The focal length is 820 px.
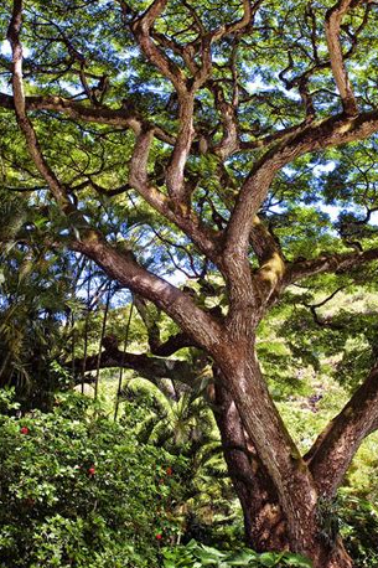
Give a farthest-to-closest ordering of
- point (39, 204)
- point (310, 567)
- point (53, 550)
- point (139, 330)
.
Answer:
point (139, 330), point (39, 204), point (310, 567), point (53, 550)

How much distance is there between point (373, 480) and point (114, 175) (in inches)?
343

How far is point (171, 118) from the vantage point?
11312mm

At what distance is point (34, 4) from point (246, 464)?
6.07 meters

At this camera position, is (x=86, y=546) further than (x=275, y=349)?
No

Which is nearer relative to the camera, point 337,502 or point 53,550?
point 53,550

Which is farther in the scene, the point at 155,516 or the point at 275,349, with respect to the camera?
the point at 275,349

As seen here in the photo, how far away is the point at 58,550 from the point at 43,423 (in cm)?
91

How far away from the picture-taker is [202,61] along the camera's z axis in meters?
8.71

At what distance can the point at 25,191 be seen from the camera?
10965 millimetres

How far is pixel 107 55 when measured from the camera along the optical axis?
1066cm

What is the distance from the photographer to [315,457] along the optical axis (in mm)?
9346

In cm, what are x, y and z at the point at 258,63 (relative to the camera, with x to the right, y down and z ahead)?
(93, -295, 1107)

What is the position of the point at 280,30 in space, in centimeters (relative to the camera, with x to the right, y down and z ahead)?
(117, -322, 1048)

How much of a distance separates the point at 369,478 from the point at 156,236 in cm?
813

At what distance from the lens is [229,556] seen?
756 centimetres

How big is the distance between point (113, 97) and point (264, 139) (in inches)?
88.3

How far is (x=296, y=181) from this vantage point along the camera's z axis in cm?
1206

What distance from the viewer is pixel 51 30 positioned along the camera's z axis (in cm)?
1033

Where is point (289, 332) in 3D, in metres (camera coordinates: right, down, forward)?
(1.65, 0.80, 13.41)

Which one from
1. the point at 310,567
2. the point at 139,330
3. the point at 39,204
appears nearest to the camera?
the point at 310,567

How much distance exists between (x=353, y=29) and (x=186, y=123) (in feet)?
9.60

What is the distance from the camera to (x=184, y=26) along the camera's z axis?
10.7 metres
